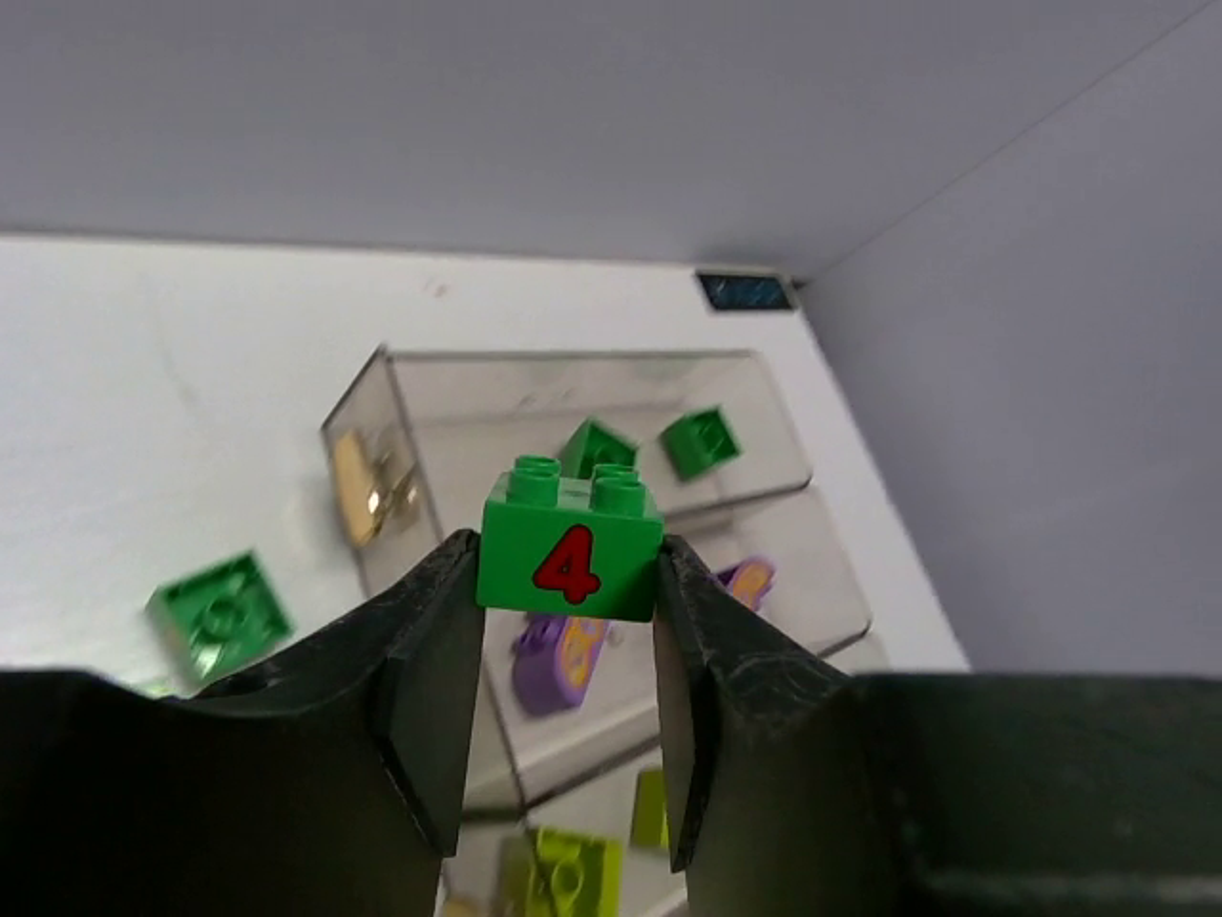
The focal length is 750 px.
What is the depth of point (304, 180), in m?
0.296
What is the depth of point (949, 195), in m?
0.550
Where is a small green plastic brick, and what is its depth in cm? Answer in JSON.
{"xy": [218, 616], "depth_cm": 23.7}
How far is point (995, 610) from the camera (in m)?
0.565
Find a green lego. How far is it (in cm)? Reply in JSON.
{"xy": [569, 545], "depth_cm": 13.1}
